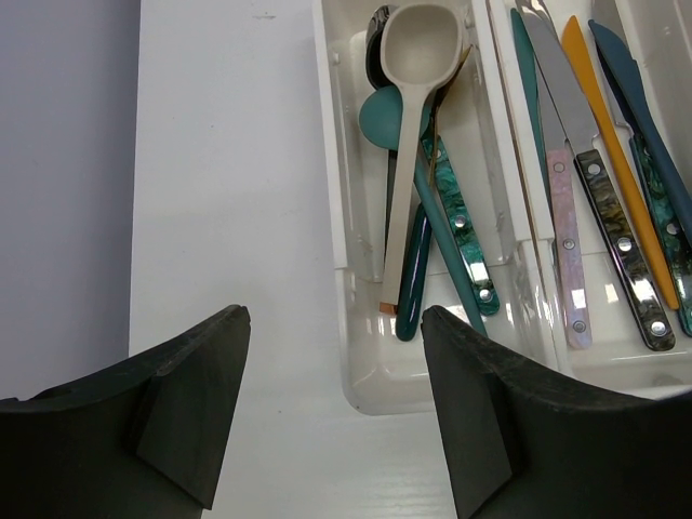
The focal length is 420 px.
Input: What's the approach-axis offset to the teal spoon at (381, 112) from the fingertips?
Output: About 5.7 inches.
Input: What advance is still needed to bring the fingertips level with the green marbled handle at (446, 178)?
Output: About 4.7 inches.
Input: With a tolerance of 0.5 inches, is the gripper pointed at the teal spoon at (381, 112)?
Output: No.
Input: What's the left-right separation from the fingertips to the green marbled handle at (446, 178)?
Output: Right by 2.6 inches.
